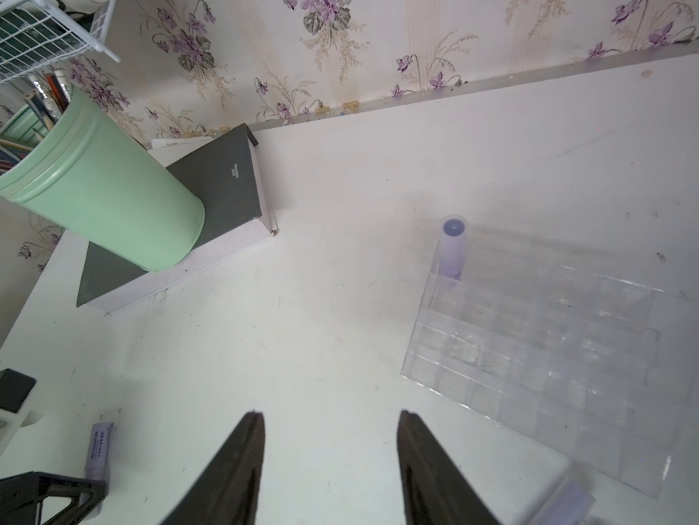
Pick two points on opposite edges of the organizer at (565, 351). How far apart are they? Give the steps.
Physical size ~ 13.4 cm
Edge pixels: (529, 436), (579, 270)
Apparent size = sqrt((579 - 529)**2 + (436 - 270)**2) = 173 px
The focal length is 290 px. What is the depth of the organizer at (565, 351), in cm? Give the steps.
Distance from the camera = focal length * physical size / apparent size = 290 * 13.4 / 173 = 22.5 cm
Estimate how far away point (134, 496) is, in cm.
29.1
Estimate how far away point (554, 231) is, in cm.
26.9
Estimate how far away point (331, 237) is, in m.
0.345
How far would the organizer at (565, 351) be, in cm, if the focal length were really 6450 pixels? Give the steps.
Distance from the camera = focal length * physical size / apparent size = 6450 * 13.4 / 173 = 499.6 cm
